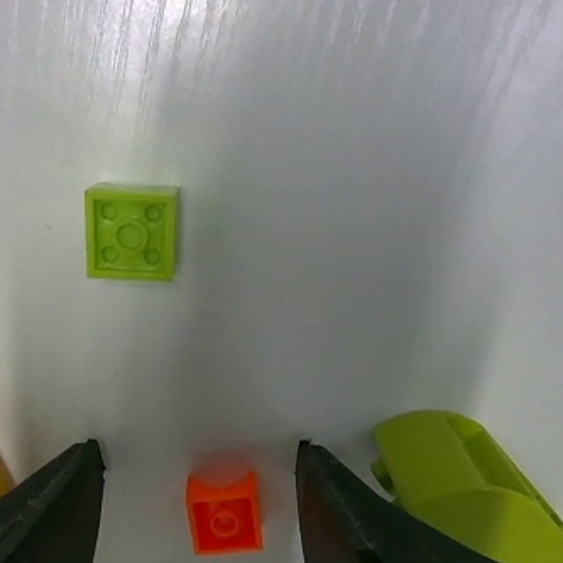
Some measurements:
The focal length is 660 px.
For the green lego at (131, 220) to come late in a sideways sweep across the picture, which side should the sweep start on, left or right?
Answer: Right.
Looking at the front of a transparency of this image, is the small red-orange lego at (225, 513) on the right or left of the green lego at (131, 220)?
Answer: Right.
